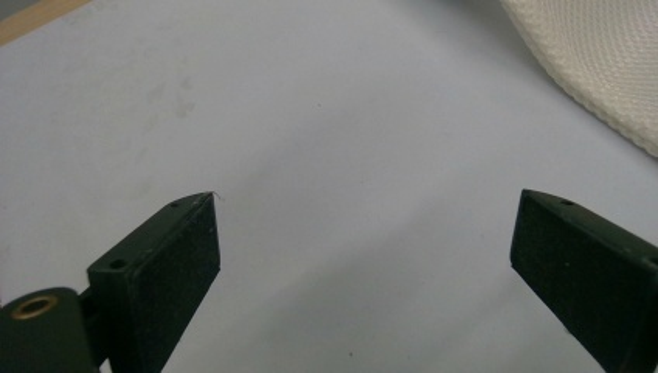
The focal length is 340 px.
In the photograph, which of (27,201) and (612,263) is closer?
(612,263)

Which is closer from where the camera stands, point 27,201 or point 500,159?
point 500,159

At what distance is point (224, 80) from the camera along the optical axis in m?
0.21

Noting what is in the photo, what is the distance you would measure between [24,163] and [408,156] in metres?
0.24

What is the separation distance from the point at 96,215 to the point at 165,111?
2.84 inches

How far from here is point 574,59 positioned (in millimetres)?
163

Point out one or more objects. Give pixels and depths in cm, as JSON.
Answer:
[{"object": "bag", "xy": [596, 59], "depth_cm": 16.2}]

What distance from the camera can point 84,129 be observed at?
0.21 m

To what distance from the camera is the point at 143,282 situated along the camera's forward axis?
62 millimetres

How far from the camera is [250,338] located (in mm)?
137

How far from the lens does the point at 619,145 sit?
0.15m

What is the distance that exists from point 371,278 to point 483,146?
3.17 inches

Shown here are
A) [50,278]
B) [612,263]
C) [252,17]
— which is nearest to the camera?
[612,263]

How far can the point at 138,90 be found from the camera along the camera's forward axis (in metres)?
0.22

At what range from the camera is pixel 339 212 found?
0.509 feet

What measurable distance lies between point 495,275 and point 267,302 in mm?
93

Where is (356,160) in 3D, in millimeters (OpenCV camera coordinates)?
(13, -13, 166)

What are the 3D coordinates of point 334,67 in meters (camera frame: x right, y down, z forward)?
(0.003, -0.070, 0.197)
